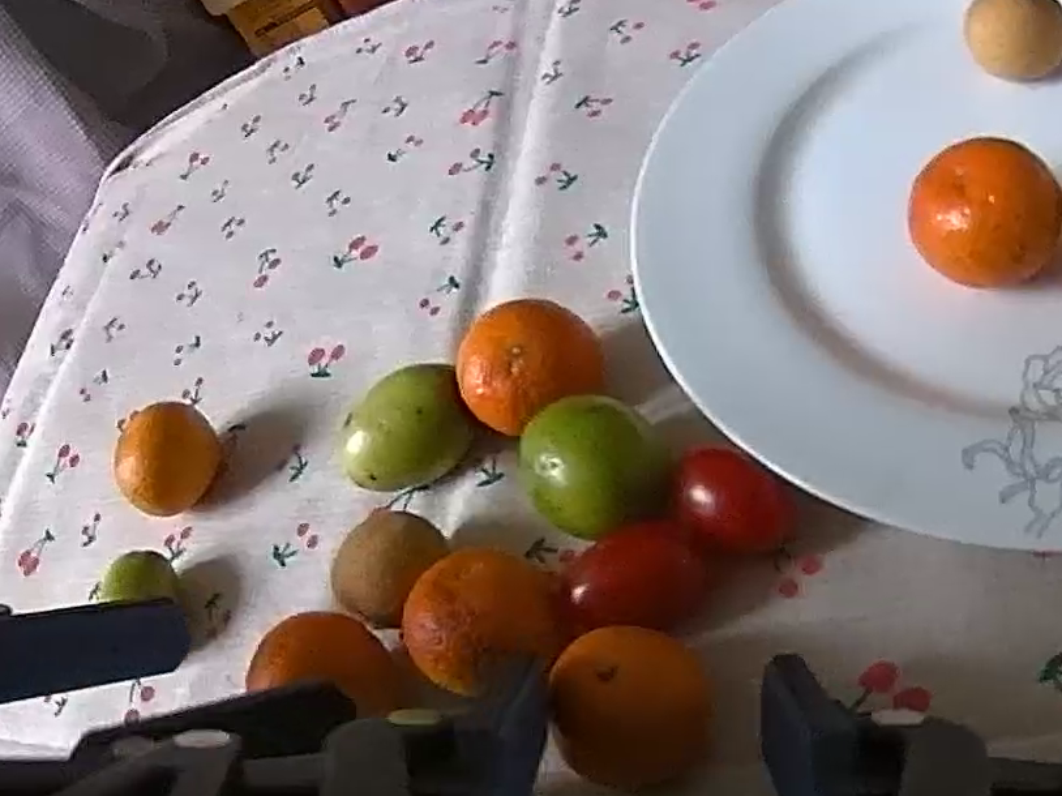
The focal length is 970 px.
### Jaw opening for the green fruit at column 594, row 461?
2.9 cm

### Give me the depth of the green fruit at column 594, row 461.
19.2 cm

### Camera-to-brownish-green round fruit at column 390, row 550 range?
20.1 cm

